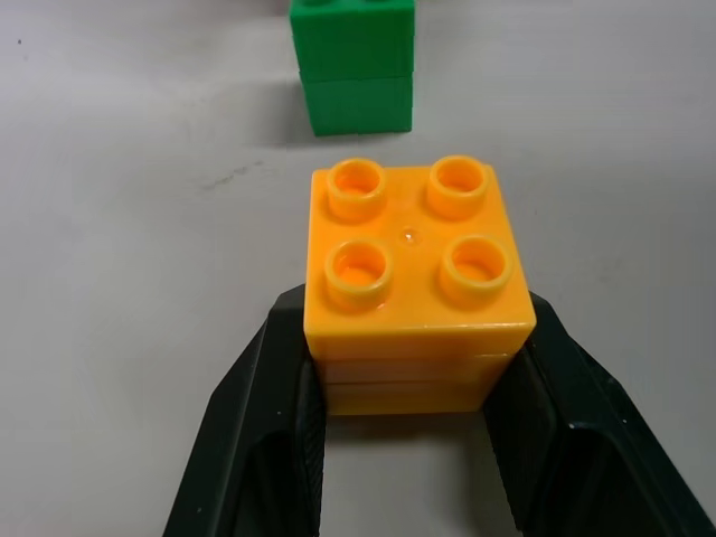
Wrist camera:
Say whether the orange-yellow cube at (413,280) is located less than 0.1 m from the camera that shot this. yes
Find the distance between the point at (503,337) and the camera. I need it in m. 0.064 m
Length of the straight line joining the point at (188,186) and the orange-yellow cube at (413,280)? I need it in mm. 91 mm
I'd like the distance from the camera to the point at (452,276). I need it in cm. 6.4 cm
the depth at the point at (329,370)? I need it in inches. 2.8 in
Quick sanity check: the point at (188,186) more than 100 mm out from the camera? yes
